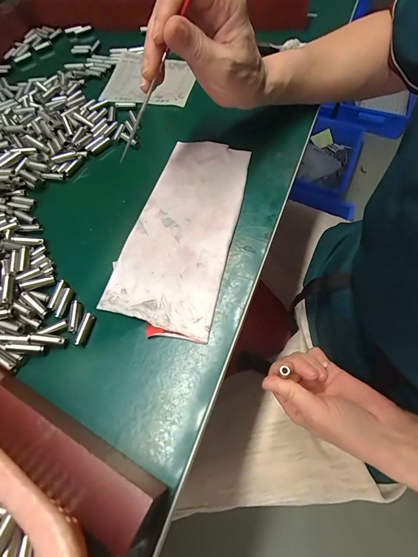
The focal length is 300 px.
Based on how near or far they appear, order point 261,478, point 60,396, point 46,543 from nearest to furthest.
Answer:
point 46,543
point 60,396
point 261,478

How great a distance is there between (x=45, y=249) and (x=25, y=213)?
1.99 inches

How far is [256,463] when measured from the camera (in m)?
0.359

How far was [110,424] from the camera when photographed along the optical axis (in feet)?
0.654

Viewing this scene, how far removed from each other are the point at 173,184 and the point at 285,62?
0.472 feet

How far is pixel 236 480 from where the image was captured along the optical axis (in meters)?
0.365

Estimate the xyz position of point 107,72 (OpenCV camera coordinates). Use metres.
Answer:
(-0.126, -0.255, 0.366)

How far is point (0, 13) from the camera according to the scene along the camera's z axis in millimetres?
387

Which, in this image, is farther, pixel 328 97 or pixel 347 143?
pixel 347 143

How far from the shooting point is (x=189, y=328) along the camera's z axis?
0.712 ft

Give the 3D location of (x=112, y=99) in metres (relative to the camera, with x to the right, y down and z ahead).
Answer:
(-0.111, -0.206, 0.341)

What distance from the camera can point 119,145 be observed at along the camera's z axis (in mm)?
314

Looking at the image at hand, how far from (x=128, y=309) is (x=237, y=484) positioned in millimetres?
288

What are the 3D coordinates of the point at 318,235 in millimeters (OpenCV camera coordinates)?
(178, -70, 481)

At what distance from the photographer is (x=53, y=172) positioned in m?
0.296

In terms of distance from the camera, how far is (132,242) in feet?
0.823

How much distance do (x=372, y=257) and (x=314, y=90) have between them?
6.83 inches

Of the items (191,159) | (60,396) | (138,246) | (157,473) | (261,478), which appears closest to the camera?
(157,473)

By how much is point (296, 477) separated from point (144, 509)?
27.9 cm

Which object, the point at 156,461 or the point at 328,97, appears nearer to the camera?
the point at 156,461

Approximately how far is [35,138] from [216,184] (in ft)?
0.618

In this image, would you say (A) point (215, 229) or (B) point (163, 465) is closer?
(B) point (163, 465)

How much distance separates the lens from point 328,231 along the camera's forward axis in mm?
478
